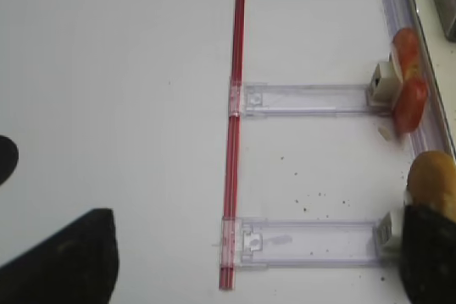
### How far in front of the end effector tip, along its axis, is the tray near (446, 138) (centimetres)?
The tray near (446, 138): 23.5 cm.

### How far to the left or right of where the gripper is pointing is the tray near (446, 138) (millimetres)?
Roughly 166 mm right for the tray near (446, 138).

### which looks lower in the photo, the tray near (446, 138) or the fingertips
In the photo, the fingertips appear lower than the tray near (446, 138).

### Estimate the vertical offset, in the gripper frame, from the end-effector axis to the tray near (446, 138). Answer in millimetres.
It's 62 mm down in the gripper's frame.

